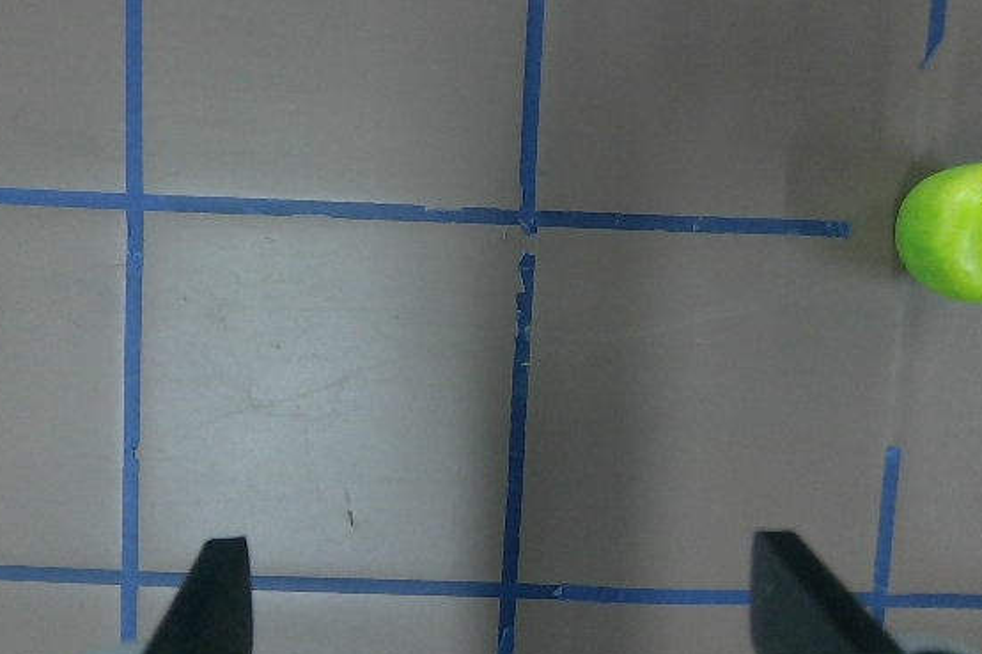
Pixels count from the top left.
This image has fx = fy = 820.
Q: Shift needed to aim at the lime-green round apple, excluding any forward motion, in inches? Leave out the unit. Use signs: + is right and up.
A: 10.6, 1.7
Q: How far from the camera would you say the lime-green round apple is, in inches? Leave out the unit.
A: 17.8
